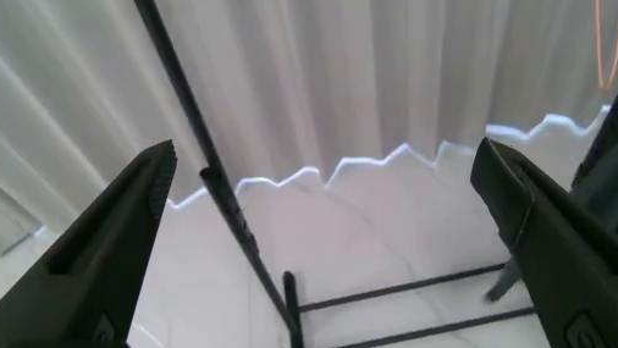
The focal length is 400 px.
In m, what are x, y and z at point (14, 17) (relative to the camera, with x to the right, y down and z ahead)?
(-0.768, -0.407, 0.982)

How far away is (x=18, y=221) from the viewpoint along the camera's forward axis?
153.9 cm

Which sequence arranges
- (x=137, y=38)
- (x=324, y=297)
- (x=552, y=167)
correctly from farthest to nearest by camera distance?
(x=552, y=167)
(x=324, y=297)
(x=137, y=38)

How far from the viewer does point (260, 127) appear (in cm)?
139.4

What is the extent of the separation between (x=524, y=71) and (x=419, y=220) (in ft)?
2.02

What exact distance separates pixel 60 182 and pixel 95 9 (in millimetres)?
707

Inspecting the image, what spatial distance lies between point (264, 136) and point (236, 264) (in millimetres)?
461

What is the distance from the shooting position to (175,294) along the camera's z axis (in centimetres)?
132.8

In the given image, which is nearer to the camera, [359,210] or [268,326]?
[268,326]

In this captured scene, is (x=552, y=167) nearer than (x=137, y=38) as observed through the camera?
No

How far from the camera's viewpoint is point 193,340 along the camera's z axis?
121.8 cm

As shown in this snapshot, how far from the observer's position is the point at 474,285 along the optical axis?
1.21m

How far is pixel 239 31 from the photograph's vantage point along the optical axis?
1.12 metres

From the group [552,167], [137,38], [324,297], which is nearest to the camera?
[137,38]

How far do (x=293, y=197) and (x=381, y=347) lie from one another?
2.038ft

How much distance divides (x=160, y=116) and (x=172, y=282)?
0.57 meters

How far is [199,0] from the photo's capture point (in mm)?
1039

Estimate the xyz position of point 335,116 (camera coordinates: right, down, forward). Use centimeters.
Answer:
(9.1, -20.4, 141.9)

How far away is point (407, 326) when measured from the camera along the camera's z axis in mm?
1160

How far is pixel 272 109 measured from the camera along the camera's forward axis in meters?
1.34

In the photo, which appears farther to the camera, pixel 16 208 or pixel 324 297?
pixel 16 208

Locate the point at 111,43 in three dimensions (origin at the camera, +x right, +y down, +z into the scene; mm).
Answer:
(-550, -364, 1069)

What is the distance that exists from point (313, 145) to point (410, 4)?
0.59 metres
